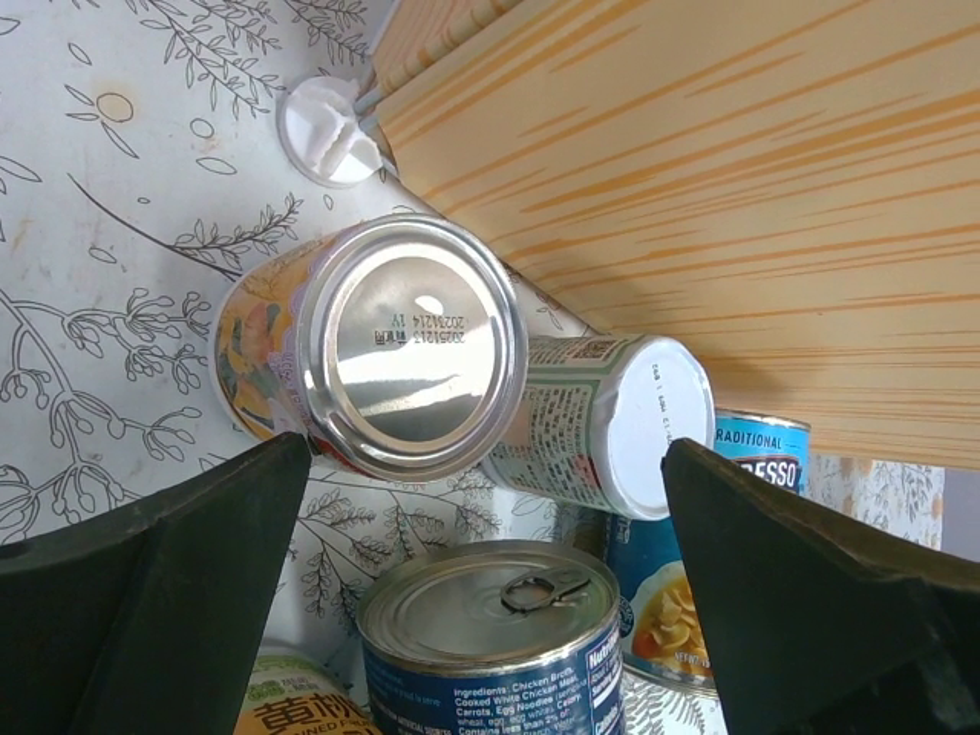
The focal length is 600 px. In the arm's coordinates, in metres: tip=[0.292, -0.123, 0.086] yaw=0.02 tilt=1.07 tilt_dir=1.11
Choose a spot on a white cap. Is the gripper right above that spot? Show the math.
White cap: pixel (325, 144)
Spot straight below the gripper: (475, 449)
Gap right in the image ≈ -0.013 m
Gap up in the image ≈ 0.093 m
Image right, in the arm's axes = (cos(yaw), sin(yaw)) = (cos(0.02), sin(0.02)) = (1.000, 0.020)
Image up, in the arm's axes = (-sin(yaw), cos(yaw)) = (-0.020, 1.000)
Move = gap right × image right + gap up × image up = -0.013 × (1.000, 0.020) + 0.093 × (-0.020, 1.000) = (-0.015, 0.093) m
Target = tip + move = (0.292, -0.123) + (-0.015, 0.093) = (0.277, -0.030) m
Length of the move = √((-0.015)² + 0.093²) = 0.094 m
Lined up (within 0.02 m)? 0.094 ≥ 0.02, so no
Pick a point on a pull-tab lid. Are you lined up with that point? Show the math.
Pull-tab lid: pixel (492, 605)
Spot straight below the gripper: (475, 449)
Gap right in the image ≈ 0.035 m
Gap up in the image ≈ -0.058 m
Image right, in the arm's axes = (cos(yaw), sin(yaw)) = (cos(0.02), sin(0.02)) = (1.000, 0.020)
Image up, in the arm's axes = (-sin(yaw), cos(yaw)) = (-0.020, 1.000)
Move = gap right × image right + gap up × image up = 0.035 × (1.000, 0.020) + (-0.058) × (-0.020, 1.000) = (0.036, -0.057) m
Target = tip + move = (0.292, -0.123) + (0.036, -0.057) = (0.328, -0.180) m
Length of the move = √(0.036² + (-0.057)²) = 0.067 m
Lined up (within 0.02 m)? 0.067 ≥ 0.02, so no
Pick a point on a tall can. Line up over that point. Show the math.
Tall can: pixel (375, 340)
Spot straight below the gripper: (475, 449)
Gap right in the image ≈ -0.027 m
Gap up in the image ≈ 0.027 m
Image right, in the arm's axes = (cos(yaw), sin(yaw)) = (cos(0.02), sin(0.02)) = (1.000, 0.020)
Image up, in the arm's axes = (-sin(yaw), cos(yaw)) = (-0.020, 1.000)
Move = gap right × image right + gap up × image up = -0.027 × (1.000, 0.020) + 0.027 × (-0.020, 1.000) = (-0.028, 0.026) m
Target = tip + move = (0.292, -0.123) + (-0.028, 0.026) = (0.264, -0.097) m
Length of the move = √((-0.028)² + 0.026²) = 0.038 m
Lined up already (within 0.02 m)? 0.038 ≥ 0.02, so no
